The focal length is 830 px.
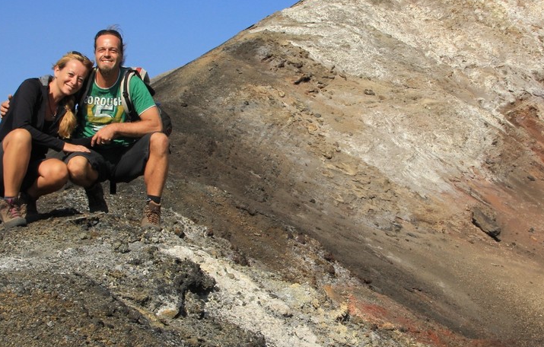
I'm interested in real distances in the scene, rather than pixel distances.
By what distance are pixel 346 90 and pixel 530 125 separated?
3.43 metres

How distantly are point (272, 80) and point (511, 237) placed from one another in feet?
14.8

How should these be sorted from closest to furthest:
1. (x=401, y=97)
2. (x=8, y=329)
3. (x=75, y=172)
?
1. (x=8, y=329)
2. (x=75, y=172)
3. (x=401, y=97)

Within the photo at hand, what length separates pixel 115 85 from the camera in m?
6.20

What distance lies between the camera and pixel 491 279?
987 centimetres

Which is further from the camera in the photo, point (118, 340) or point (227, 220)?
point (227, 220)

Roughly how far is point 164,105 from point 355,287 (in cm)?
498

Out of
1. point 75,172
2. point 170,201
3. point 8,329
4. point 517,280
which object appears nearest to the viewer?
point 8,329

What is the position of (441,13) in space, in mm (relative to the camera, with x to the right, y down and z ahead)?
(3409, -3219, 16588)

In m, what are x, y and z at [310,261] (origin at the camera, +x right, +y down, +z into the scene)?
(0.36, 0.84, 7.92)

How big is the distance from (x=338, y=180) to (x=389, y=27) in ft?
18.4

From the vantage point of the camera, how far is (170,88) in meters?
12.8

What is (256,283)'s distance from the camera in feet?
22.2

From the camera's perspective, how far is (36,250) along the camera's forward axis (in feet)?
20.1

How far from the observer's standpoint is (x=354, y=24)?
15776 millimetres

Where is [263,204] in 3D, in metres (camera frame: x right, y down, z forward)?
(-0.10, 0.36, 9.69)

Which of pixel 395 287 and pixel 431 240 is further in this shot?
pixel 431 240

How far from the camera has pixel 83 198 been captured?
7358 millimetres

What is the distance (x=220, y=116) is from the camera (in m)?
12.0

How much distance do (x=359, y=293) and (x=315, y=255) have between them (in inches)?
27.0

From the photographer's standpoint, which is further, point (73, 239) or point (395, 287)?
point (395, 287)

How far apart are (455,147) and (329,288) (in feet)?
20.8

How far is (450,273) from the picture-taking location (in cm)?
974
